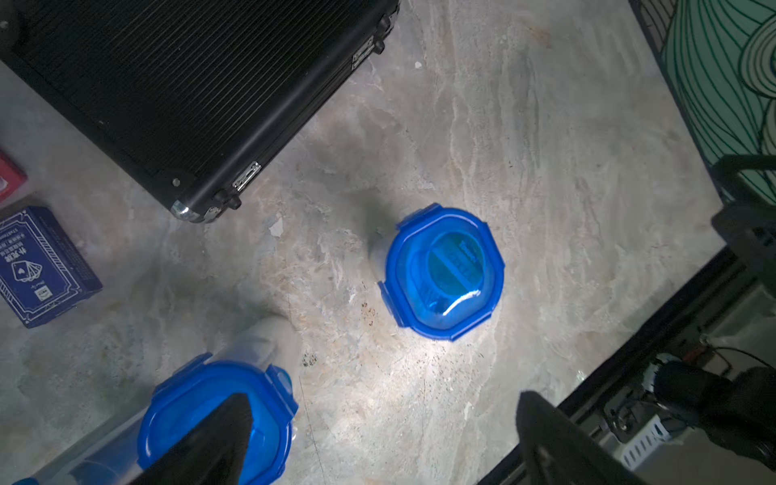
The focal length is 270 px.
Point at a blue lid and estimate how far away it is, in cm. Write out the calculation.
Pixel: (443, 285)
Endpoints: (426, 336), (462, 210)
Apparent span = sqrt((462 - 426)**2 + (336 - 210)**2) = 131 px
Real span ~ 8.5 cm
Depth = focal length * real span / apparent span = 270 * 8.5 / 131 = 17.5 cm
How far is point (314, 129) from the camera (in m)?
0.309
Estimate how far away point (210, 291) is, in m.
0.297
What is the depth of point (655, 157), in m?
0.397
